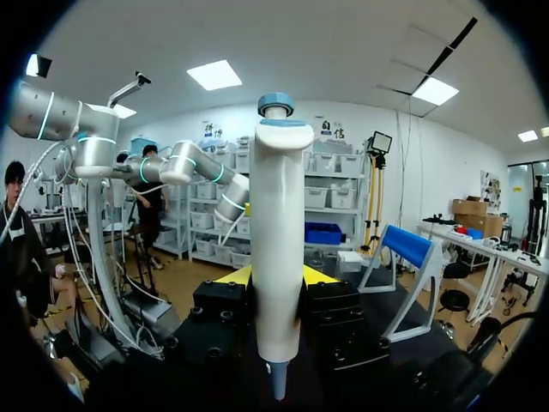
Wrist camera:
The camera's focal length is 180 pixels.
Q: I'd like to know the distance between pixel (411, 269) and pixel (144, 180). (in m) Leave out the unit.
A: 3.317
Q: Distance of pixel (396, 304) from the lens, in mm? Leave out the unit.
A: 451
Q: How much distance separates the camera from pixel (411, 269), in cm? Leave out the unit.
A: 213.8
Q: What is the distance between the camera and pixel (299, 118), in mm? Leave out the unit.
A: 2605
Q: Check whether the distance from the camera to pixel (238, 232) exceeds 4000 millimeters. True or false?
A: False.
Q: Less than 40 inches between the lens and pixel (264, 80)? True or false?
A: False.
